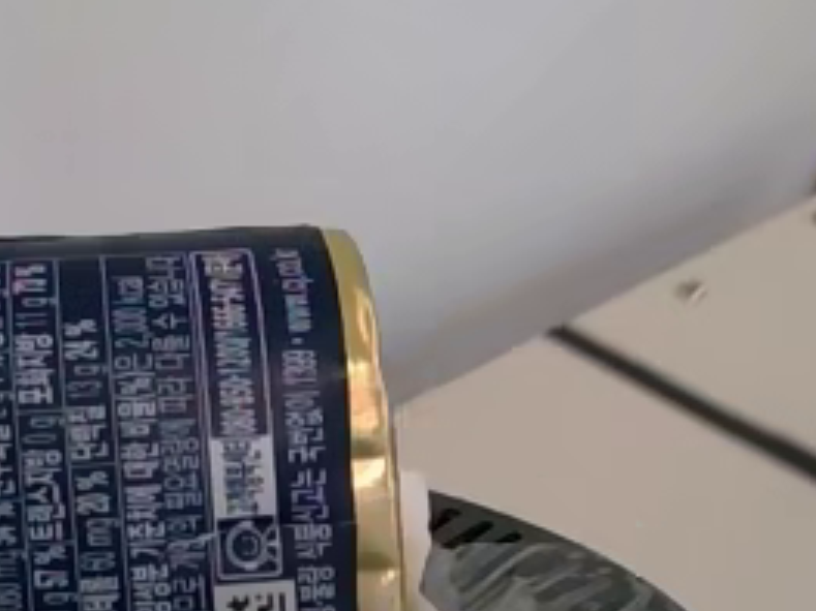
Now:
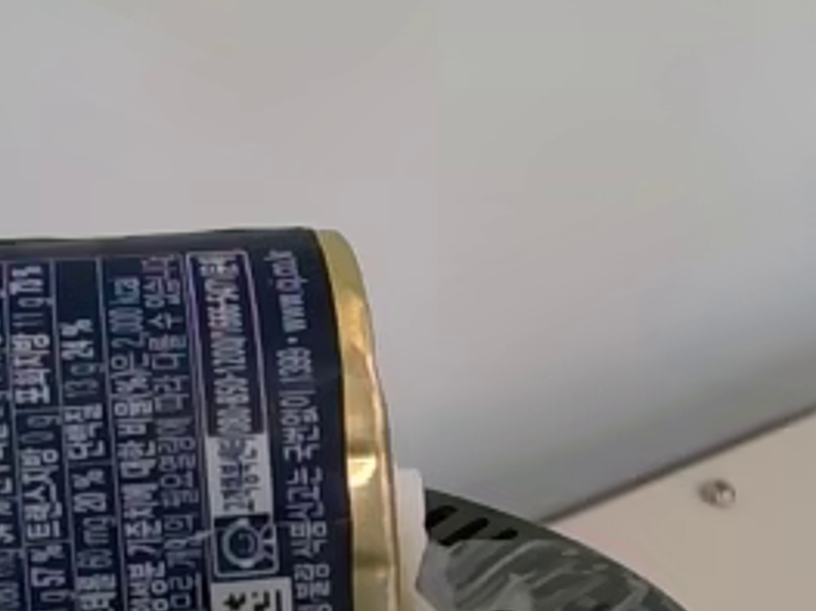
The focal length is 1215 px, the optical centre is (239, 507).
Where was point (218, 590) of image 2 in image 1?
moved
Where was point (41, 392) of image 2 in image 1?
moved
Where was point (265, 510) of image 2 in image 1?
moved
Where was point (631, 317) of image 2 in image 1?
hidden
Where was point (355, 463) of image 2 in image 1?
moved
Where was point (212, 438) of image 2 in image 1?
moved
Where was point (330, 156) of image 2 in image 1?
out of view
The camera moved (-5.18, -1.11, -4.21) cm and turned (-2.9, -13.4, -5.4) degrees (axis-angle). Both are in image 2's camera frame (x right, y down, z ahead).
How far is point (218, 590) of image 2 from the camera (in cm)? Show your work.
Match in image 1: it moved, so can't triangulate
Depth ≈ 10.1 cm
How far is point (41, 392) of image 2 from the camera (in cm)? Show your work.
Match in image 1: it moved, so can't triangulate
Depth ≈ 10.0 cm
